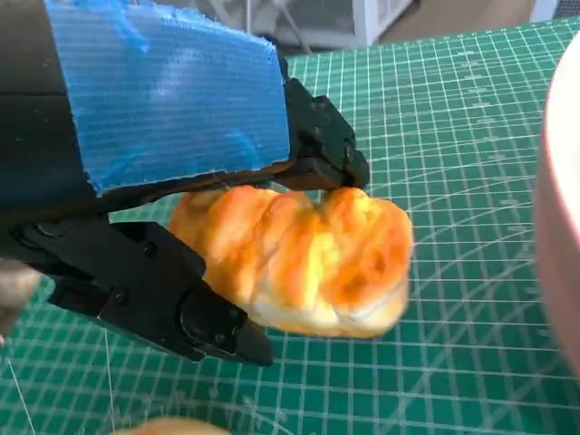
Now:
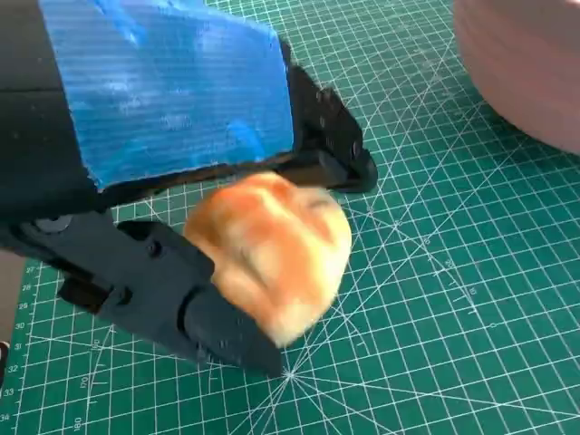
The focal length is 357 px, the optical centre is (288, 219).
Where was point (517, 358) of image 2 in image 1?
out of view
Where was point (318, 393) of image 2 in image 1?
out of view
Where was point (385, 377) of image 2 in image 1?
out of view
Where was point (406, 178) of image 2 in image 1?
[423, 433]
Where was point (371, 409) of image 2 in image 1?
out of view
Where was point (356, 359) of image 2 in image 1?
out of view
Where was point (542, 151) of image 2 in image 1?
out of view
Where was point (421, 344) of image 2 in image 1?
out of view
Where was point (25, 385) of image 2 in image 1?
out of view
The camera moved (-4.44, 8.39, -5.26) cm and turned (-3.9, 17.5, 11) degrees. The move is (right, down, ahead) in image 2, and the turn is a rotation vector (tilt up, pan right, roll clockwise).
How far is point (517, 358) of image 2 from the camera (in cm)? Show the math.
Same point in image 1: out of view, so can't triangulate
Estimated depth ~ 14.7 cm
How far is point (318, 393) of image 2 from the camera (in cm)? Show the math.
Same point in image 1: out of view, so can't triangulate
Estimated depth ~ 14.6 cm
